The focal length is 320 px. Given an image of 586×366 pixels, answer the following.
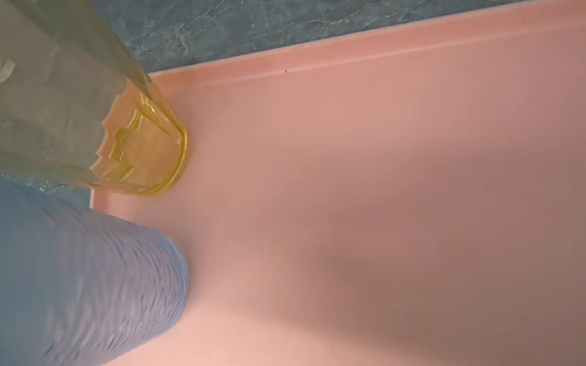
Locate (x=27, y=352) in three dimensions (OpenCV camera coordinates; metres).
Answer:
(-0.073, 0.044, 0.071)

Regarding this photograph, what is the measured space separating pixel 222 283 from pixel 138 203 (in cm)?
8.0

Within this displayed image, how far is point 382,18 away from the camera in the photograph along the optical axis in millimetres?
208

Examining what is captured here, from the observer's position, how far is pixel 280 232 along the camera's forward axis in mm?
183

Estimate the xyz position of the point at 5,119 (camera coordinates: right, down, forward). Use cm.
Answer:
(-9.0, -1.9, 8.6)

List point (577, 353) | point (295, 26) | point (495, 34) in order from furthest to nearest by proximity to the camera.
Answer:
point (295, 26) → point (495, 34) → point (577, 353)

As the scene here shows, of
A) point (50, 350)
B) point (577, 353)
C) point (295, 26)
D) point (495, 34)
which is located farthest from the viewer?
point (295, 26)

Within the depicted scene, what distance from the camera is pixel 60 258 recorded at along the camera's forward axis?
8.6 centimetres

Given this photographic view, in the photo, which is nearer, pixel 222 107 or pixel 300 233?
pixel 300 233

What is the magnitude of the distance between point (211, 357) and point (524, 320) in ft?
0.507

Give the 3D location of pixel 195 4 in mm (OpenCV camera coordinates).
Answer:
(-73, -120, 233)

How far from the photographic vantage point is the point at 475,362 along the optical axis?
0.158 meters

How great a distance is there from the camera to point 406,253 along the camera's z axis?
0.172 meters

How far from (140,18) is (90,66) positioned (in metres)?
0.153

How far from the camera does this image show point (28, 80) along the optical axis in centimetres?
8.8

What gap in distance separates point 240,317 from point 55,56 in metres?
0.146

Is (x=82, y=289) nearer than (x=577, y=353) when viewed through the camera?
Yes

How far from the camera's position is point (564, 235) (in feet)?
0.545

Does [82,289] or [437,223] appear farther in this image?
[437,223]

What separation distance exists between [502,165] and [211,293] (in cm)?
16.2

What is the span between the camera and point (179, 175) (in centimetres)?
19.9

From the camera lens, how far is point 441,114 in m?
0.186

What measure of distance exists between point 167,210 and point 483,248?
17.4 centimetres
